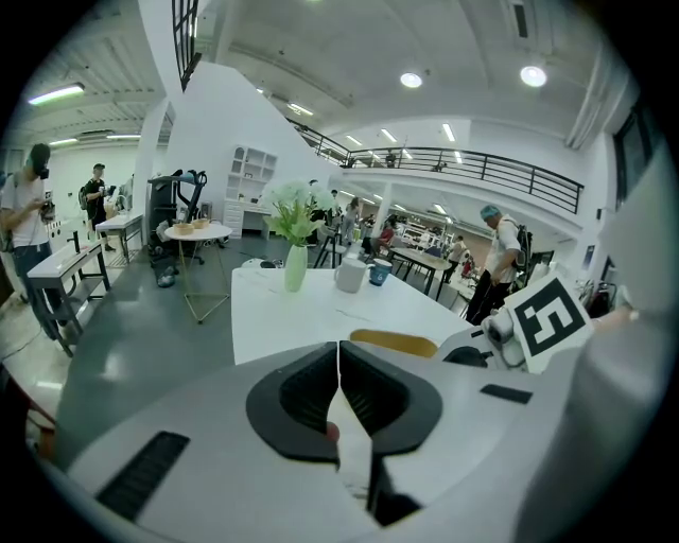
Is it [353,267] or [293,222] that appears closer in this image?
[293,222]

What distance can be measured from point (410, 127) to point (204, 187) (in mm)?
5515

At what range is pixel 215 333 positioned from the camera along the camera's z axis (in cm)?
96.0

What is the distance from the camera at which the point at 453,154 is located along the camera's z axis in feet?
10.530

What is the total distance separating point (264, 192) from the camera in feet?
0.969

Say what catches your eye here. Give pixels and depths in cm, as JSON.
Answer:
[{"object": "container", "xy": [393, 343], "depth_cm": 26.2}]

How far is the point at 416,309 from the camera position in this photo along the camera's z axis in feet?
1.661

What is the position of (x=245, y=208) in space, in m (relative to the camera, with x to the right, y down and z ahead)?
(-1.819, -1.137, 2.846)

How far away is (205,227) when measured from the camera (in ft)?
3.320

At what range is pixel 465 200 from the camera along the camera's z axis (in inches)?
131.23

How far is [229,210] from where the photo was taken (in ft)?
8.606

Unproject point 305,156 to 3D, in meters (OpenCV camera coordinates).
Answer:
(-0.800, -2.767, 3.560)

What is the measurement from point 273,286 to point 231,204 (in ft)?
10.177

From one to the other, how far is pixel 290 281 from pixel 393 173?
5160mm

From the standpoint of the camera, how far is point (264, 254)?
8.600 feet

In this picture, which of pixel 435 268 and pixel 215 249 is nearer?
pixel 435 268

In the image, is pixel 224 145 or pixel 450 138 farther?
pixel 450 138

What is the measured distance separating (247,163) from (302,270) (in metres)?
3.543
